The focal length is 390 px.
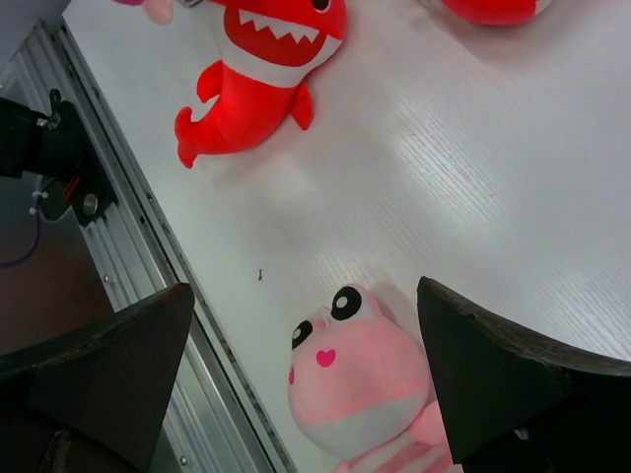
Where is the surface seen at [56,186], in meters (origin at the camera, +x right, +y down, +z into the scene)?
(-0.385, -0.078, 0.569)

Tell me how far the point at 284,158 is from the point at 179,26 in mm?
252

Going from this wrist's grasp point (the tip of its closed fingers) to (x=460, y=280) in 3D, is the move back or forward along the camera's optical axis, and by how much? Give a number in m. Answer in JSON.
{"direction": "forward", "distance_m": 0.163}

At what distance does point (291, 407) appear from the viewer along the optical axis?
29.7cm

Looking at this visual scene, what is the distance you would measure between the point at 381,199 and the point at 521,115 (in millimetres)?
129

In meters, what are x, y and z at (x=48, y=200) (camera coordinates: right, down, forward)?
(-0.400, -0.058, 0.574)

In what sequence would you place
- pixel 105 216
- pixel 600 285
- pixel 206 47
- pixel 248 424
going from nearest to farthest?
pixel 600 285, pixel 248 424, pixel 206 47, pixel 105 216

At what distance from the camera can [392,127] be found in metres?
0.351

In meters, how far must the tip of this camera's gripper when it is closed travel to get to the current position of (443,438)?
0.181

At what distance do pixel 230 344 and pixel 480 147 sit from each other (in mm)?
304

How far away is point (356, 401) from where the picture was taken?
259mm

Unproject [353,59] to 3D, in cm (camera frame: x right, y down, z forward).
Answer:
(3.5, -17.4, 37.6)

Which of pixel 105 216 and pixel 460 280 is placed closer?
pixel 460 280

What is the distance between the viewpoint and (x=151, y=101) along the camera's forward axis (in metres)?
0.499

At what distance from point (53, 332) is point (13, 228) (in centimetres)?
20.1

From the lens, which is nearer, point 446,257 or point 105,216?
point 446,257

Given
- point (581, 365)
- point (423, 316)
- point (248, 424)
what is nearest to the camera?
point (581, 365)

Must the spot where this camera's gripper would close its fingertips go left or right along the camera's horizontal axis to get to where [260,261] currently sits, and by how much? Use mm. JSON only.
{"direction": "left", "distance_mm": 53}

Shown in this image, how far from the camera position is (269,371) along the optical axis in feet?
1.249

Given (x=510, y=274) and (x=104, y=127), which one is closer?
(x=510, y=274)

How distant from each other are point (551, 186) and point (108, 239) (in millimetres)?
499

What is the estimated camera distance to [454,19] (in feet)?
1.102

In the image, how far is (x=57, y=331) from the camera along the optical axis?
534mm

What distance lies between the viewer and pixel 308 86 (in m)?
0.395

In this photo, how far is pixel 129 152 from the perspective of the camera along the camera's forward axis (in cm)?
50.9

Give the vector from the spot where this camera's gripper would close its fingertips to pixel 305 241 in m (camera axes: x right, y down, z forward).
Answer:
(-0.007, -0.017, 0.229)

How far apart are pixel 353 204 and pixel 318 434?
0.633ft
